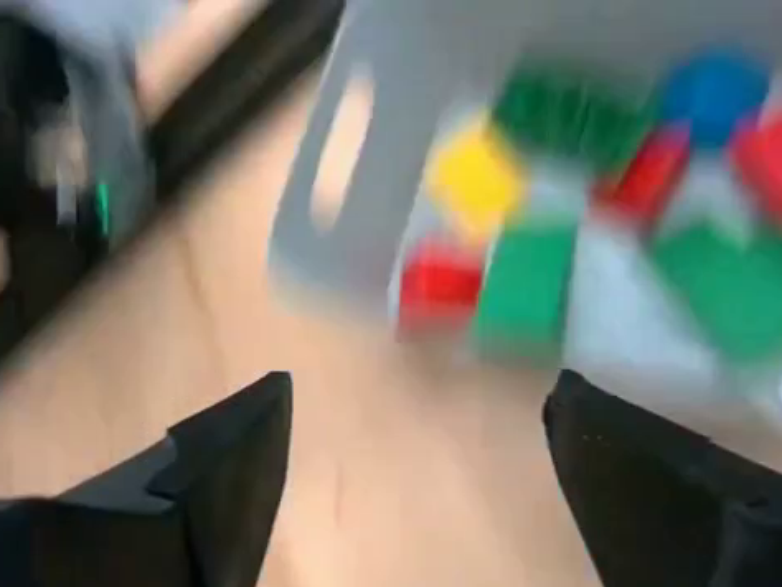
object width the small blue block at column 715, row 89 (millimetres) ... 31
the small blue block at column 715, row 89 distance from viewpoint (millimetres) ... 197
